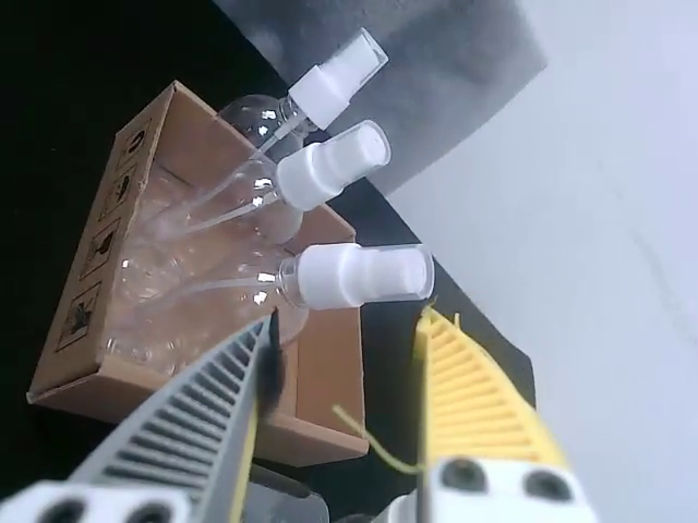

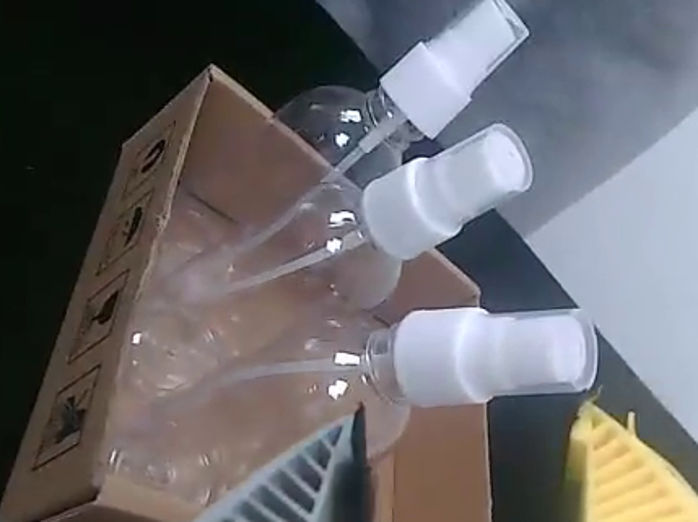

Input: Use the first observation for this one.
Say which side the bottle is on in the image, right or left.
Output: left
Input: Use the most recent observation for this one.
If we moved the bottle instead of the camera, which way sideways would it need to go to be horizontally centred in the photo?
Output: right
